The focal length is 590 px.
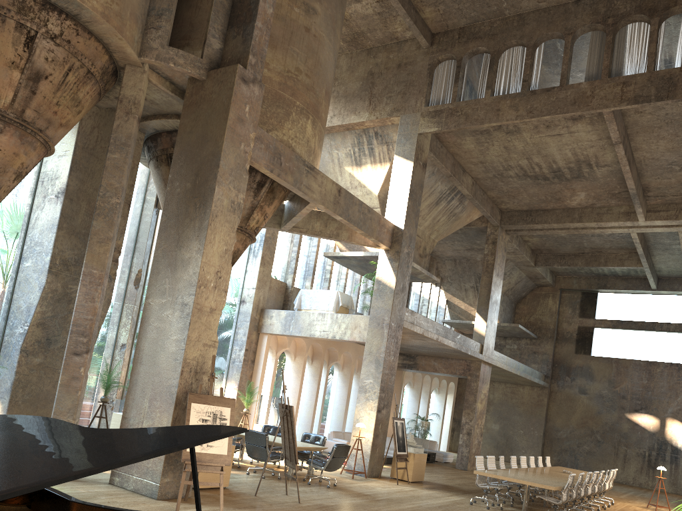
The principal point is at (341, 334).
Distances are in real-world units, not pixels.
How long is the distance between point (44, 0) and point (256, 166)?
3984mm

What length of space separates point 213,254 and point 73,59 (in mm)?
3356

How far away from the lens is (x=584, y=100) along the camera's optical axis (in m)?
12.9

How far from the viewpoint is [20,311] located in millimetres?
10428

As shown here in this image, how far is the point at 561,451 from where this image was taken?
2761 centimetres

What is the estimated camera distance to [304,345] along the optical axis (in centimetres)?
1883

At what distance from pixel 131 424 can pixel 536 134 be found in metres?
12.4

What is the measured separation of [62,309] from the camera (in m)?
10.5

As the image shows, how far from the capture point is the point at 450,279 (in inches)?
1080

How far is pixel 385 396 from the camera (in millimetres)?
14587

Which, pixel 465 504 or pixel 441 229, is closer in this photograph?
pixel 465 504

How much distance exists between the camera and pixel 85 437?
1.93 meters

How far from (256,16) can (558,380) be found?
23652 millimetres

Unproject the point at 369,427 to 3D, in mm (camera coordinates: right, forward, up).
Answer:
(691, 14281, -2270)

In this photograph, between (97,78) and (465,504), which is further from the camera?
(465,504)

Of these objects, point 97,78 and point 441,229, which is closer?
point 97,78

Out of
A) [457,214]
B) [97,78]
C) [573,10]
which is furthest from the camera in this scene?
[457,214]

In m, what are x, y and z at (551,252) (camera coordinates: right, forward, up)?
(9.03, 25.15, 3.53)

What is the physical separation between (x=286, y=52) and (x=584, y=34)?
11.0 meters

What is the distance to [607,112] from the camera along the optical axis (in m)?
12.8

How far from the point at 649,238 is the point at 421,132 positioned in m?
11.5

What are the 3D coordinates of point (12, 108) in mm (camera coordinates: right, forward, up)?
(-4530, 8068, 3124)

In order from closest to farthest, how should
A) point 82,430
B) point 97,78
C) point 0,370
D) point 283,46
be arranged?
point 82,430
point 97,78
point 0,370
point 283,46
